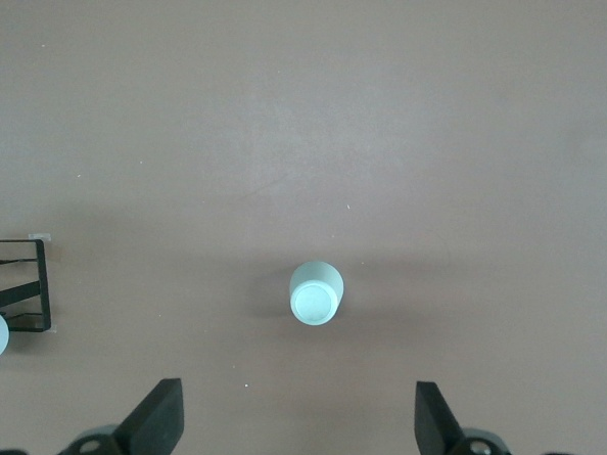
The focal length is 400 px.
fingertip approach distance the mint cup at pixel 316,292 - 30 centimetres.
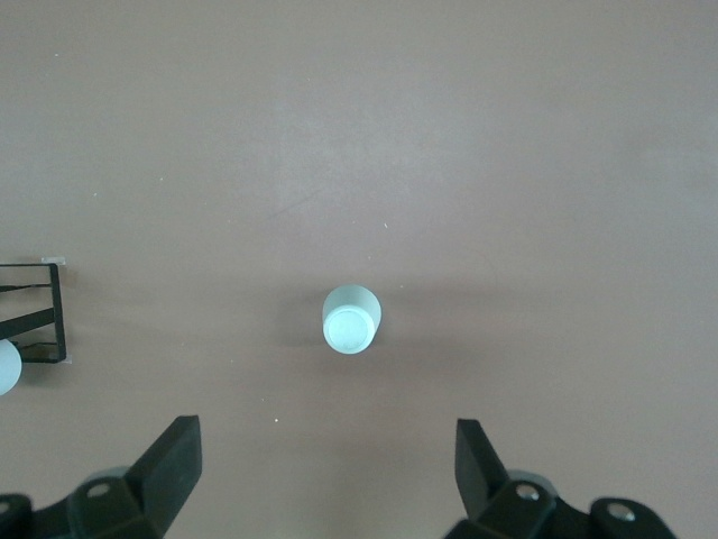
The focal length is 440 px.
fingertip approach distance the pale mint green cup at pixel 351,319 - 31 centimetres.
